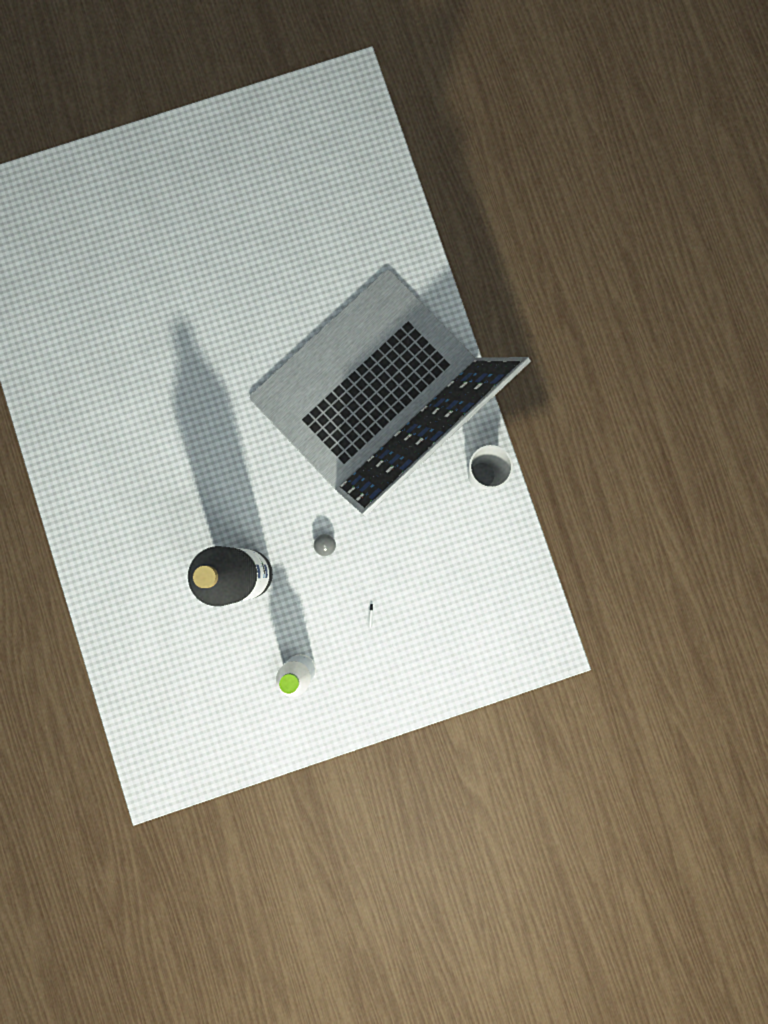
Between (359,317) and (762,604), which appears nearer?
(359,317)

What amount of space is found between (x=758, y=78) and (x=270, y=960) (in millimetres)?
2779

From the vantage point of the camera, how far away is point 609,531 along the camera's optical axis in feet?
6.414

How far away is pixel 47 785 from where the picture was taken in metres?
1.906

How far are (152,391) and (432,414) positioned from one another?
1.684 ft

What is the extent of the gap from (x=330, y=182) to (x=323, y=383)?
0.383 meters

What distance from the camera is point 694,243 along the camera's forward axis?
201.5 cm

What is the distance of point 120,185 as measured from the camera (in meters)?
1.330

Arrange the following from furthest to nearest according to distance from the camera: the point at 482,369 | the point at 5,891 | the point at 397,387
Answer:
1. the point at 5,891
2. the point at 397,387
3. the point at 482,369

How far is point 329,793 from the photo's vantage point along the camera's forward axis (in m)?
1.904

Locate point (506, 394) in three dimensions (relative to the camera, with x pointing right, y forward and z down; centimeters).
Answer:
(33.9, 198.3, -32.5)

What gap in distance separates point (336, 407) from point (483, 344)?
843 millimetres

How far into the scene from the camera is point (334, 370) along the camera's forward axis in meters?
1.292

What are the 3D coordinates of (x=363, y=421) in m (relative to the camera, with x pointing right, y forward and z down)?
(-0.037, 1.284, -0.162)

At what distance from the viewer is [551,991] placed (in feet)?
6.121

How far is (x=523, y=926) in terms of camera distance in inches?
73.93
